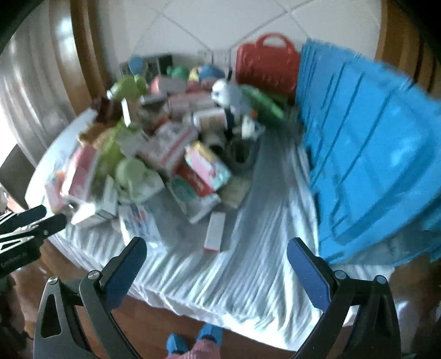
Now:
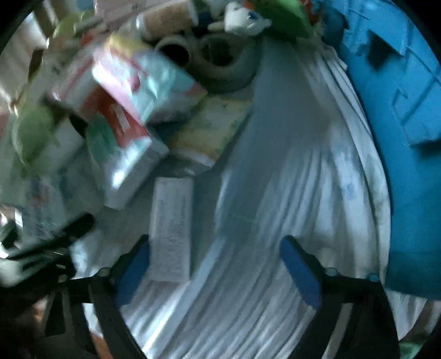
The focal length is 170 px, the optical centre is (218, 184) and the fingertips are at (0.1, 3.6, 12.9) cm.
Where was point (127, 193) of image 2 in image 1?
[200, 217]
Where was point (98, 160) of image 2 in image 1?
[182, 200]
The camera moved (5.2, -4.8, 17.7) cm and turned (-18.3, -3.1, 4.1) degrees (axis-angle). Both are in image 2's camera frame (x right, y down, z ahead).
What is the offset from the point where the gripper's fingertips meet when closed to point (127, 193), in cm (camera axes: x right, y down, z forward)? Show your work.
Match in image 1: (200, 217)
Lens distortion: too large to triangulate
Depth by eye ≈ 13.3 cm
Right of the camera ≈ -7.9 cm
Down from the camera ≈ 0.8 cm
Offset = (right, down, depth) − fingertips = (-7.9, 0.8, 13.3) − (0.1, 3.6, 12.9) = (-8.0, -2.8, 0.4) cm
Between the fingers? no
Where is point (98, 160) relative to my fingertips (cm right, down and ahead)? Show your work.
Match in image 1: (182, 200)
Lens distortion: too large to triangulate
Depth by eye ≈ 13.3 cm
Right of the camera ≈ -11.6 cm
Down from the camera ≈ -2.3 cm
Offset = (right, down, depth) − fingertips = (-11.6, -2.3, 13.3) − (0.1, 3.6, 12.9) = (-11.7, -5.9, 0.4) cm
Between the fingers? no
